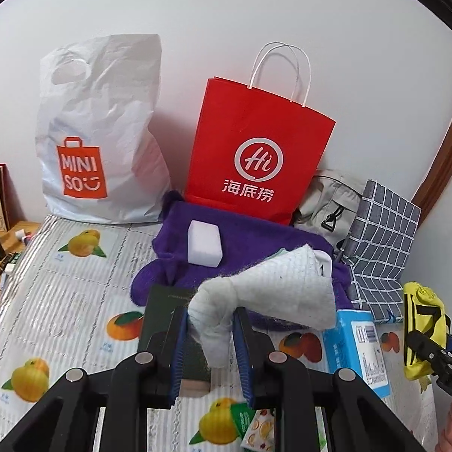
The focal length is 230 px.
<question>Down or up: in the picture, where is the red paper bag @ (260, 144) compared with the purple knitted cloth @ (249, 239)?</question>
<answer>up</answer>
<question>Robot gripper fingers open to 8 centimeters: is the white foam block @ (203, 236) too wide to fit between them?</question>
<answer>no</answer>
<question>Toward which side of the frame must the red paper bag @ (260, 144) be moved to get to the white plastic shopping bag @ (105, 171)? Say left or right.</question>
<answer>left</answer>
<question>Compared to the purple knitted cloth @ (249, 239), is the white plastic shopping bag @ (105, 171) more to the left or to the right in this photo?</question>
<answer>left</answer>
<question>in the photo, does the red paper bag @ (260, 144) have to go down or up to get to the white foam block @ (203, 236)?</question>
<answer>down</answer>
